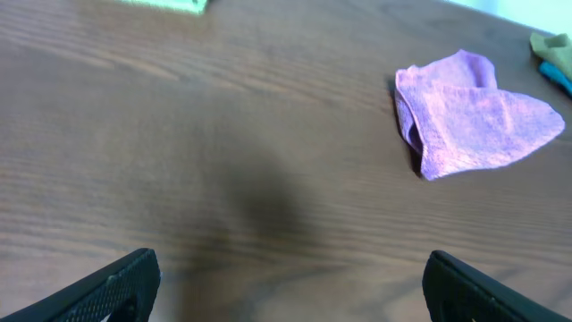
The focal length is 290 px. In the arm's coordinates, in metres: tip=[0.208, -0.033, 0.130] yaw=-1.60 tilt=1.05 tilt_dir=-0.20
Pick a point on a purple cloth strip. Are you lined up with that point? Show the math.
Purple cloth strip: pixel (475, 125)
Where the gripper would land, going straight down: (231, 308)
Gap right in the picture ≈ 0.293 m
Gap up in the picture ≈ 0.222 m
Picture right, in the arm's axes = (cos(yaw), sin(yaw)) = (cos(-1.60), sin(-1.60)) = (-0.029, -1.000)
Picture up, in the arm's axes = (-sin(yaw), cos(yaw)) = (1.000, -0.029)
Move = gap right × picture right + gap up × picture up = 0.293 × (-0.029, -1.000) + 0.222 × (1.000, -0.029) = (0.214, -0.299) m
Target = tip + move = (0.208, -0.033) + (0.214, -0.299) = (0.422, -0.332) m
Length of the move = √(0.214² + (-0.299)²) = 0.368 m
Lined up (within 0.02 m)? 0.368 ≥ 0.02, so no
